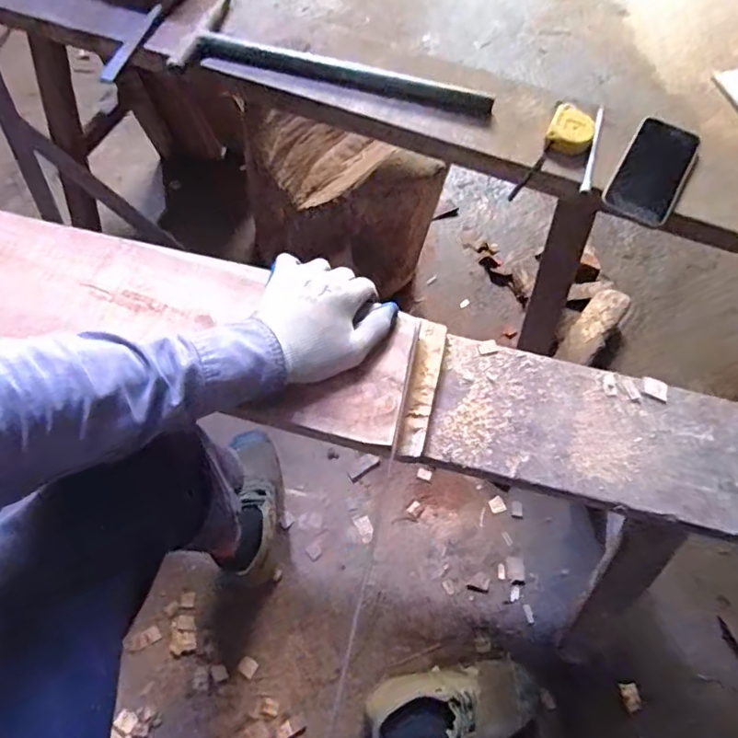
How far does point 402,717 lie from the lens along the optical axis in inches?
26.48

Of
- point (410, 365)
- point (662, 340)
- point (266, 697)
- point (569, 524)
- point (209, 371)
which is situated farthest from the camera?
point (662, 340)

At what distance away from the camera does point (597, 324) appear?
102.4cm

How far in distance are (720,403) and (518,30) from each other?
4.879 ft

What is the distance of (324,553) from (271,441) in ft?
0.704

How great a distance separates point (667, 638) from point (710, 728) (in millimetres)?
122

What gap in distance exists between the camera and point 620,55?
1.514m

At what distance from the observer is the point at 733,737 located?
2.515 feet

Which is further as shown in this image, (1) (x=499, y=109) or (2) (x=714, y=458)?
(1) (x=499, y=109)

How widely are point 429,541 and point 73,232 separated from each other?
2.287ft

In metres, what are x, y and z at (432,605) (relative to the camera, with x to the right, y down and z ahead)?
(0.102, 0.380, 0.841)

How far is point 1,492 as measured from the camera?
31.0cm

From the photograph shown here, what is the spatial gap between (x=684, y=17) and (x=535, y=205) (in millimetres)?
994

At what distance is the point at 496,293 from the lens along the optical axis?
3.733ft

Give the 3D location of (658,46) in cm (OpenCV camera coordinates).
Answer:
(86.1, -96.0, 155.2)

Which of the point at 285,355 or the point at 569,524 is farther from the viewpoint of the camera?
the point at 569,524

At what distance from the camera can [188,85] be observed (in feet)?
3.863

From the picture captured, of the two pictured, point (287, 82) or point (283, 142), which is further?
point (283, 142)

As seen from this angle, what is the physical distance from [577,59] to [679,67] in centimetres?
28.8

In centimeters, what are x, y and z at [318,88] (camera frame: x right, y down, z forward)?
(-6.6, -36.8, 68.5)

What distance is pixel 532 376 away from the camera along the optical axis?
51.0 cm

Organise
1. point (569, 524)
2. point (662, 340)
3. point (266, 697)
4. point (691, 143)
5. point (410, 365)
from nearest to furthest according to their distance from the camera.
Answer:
point (410, 365), point (691, 143), point (266, 697), point (569, 524), point (662, 340)

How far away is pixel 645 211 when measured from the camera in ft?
1.999
